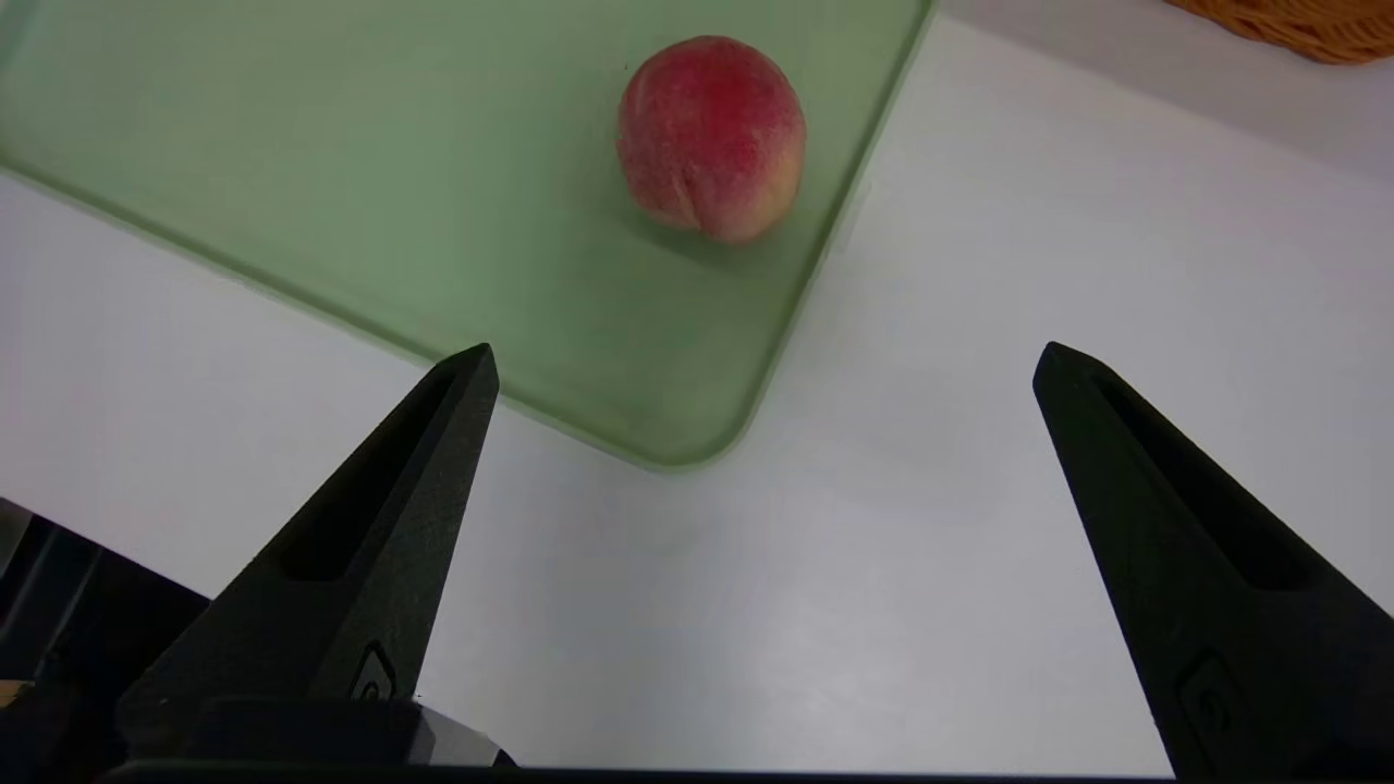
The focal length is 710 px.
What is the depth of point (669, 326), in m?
0.31
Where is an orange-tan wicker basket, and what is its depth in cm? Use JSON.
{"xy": [1329, 34], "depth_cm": 28.5}
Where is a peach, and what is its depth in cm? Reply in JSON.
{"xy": [709, 145], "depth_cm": 23.9}
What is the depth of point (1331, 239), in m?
0.30
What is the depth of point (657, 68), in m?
0.25
